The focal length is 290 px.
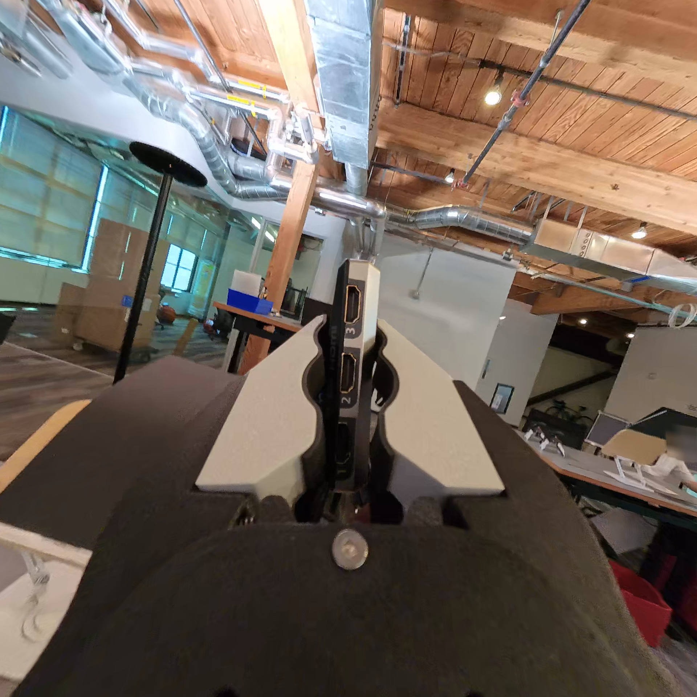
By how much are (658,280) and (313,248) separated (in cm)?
394.9

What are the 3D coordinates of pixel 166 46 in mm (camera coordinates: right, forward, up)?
(-1511, 2426, 2505)

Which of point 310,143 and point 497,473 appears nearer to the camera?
point 497,473

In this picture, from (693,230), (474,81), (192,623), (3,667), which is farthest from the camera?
(693,230)

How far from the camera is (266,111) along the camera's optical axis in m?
2.517

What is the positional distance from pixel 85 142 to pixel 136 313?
14.694 ft

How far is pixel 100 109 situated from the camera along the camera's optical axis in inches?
114.35

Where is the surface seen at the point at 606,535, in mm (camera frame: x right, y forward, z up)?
(2281, 2582, -1649)

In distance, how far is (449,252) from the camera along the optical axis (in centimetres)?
464.8

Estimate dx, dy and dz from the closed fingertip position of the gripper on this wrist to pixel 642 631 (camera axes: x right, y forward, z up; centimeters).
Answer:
(176.1, 160.0, -170.9)

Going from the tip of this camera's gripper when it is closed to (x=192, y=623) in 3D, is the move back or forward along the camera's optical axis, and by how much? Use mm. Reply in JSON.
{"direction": "back", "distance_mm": 111}

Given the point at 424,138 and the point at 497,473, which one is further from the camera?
the point at 424,138

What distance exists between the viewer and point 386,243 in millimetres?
4699

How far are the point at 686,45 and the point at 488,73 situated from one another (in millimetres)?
1172

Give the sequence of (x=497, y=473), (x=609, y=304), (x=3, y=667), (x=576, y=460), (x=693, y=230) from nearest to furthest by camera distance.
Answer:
(x=497, y=473)
(x=3, y=667)
(x=576, y=460)
(x=693, y=230)
(x=609, y=304)

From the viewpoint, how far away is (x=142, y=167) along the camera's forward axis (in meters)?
4.610

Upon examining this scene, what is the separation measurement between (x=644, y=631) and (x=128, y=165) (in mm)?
7641

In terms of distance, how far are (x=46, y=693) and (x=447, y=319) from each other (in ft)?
16.304

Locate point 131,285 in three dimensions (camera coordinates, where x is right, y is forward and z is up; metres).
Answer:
(-2.556, 3.452, 0.744)

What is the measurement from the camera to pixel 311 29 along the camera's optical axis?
1.418m

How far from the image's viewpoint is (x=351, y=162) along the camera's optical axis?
8.073ft

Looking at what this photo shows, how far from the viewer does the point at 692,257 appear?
308.0cm

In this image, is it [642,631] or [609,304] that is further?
[609,304]

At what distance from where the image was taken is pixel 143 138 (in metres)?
2.895

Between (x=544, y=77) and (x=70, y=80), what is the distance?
4.312 m

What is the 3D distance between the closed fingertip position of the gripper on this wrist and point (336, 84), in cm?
215.6

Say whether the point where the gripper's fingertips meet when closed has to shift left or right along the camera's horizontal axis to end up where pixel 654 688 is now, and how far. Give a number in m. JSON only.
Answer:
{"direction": "right", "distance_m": 0.041}
